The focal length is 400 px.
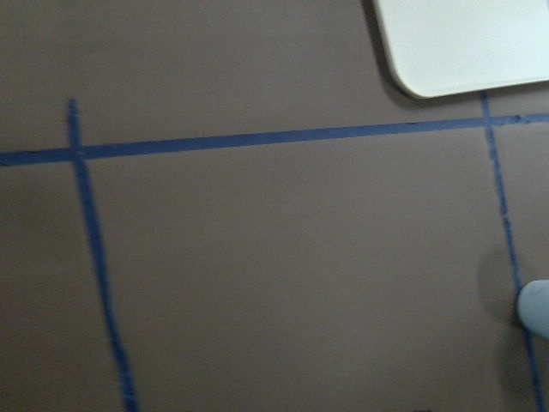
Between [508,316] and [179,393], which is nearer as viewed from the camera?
[179,393]

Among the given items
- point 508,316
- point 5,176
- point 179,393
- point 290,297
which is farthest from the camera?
point 508,316

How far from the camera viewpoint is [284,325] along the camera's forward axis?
33.6cm

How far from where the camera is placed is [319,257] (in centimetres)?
35.2

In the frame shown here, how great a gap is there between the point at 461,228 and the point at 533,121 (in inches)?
6.42

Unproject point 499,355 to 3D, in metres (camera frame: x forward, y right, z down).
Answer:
(0.411, 0.232, 0.152)

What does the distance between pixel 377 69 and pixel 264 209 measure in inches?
7.00

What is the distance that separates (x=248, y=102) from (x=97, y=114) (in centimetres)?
11.9

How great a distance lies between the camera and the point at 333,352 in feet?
1.147

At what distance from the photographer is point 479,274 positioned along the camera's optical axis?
1.344ft

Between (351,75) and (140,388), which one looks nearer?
(140,388)

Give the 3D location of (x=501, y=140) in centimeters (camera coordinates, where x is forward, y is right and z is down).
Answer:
(43.1, 24.5, -7.4)

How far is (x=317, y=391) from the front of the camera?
0.342 metres

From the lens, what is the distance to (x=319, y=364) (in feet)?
1.130

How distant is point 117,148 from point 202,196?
0.074m

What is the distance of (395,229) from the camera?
1.245 feet

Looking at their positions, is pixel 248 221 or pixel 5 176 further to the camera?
pixel 248 221

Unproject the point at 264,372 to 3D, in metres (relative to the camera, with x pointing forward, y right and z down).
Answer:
(0.327, -0.008, 0.135)

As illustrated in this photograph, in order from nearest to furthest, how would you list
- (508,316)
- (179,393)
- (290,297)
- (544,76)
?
(179,393) → (290,297) → (508,316) → (544,76)

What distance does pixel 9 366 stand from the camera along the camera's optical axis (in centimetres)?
26.8

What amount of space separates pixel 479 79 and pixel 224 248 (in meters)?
0.324

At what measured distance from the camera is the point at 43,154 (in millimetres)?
283

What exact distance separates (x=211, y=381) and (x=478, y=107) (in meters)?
0.376
